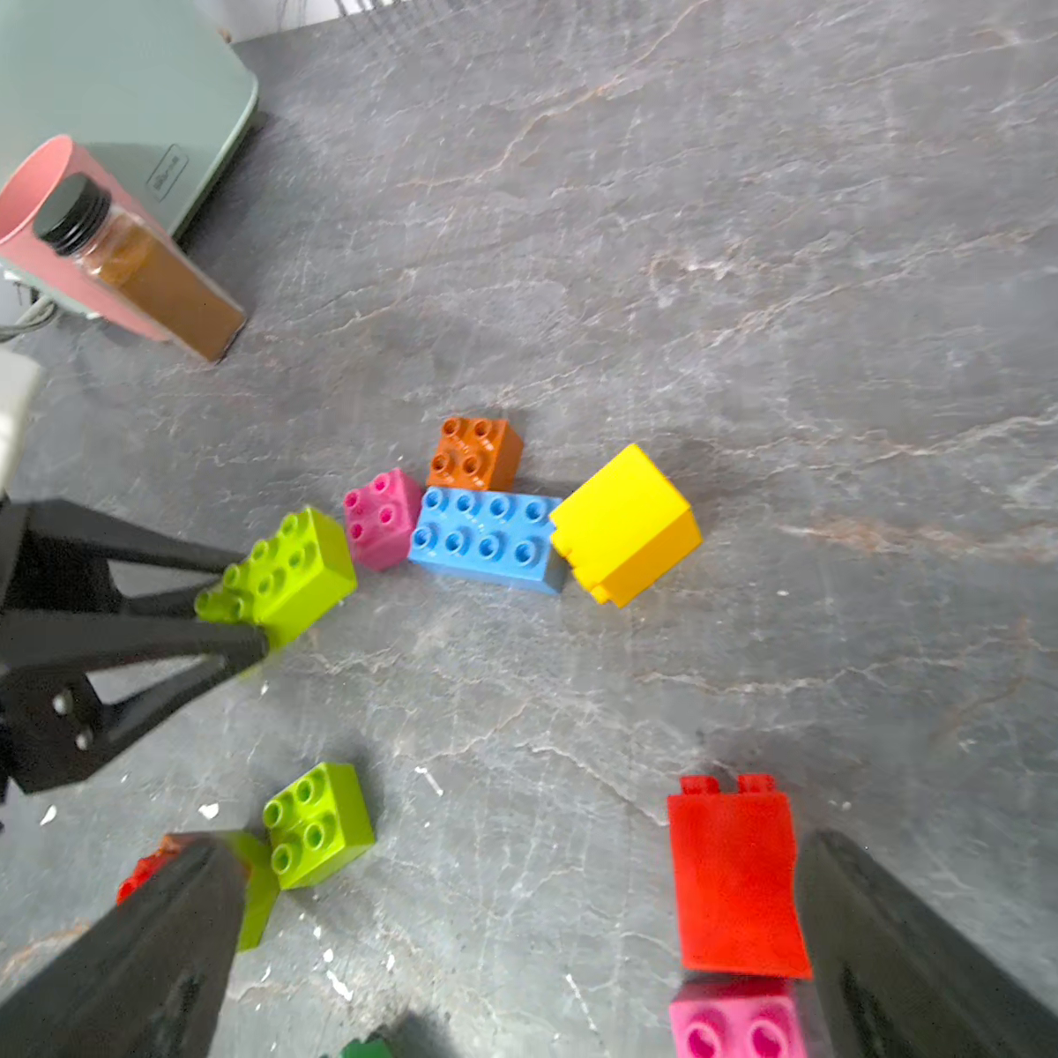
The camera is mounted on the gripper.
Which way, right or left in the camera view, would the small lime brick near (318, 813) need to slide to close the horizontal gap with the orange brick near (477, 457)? Right.
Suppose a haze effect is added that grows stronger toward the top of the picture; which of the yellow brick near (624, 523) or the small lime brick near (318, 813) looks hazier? The yellow brick.
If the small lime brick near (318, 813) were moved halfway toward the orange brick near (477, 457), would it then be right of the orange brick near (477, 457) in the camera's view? No.
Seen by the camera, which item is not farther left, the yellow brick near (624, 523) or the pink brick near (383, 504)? The yellow brick.
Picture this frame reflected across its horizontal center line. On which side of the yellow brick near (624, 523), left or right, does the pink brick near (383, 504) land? Left.
